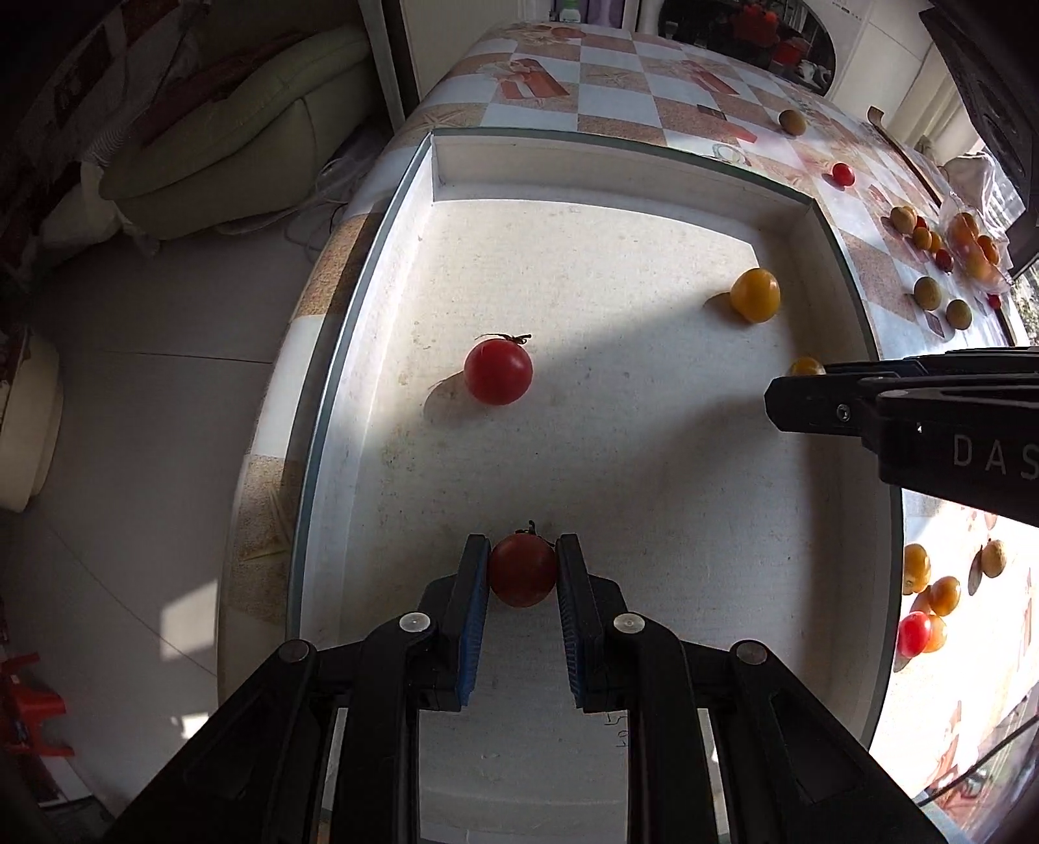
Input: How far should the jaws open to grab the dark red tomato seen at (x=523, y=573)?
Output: Something like 23 mm.
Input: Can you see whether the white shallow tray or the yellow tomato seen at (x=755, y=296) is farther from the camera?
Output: The white shallow tray, I'd say.
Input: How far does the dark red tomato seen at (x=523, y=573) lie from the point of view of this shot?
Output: 111 mm from the camera.
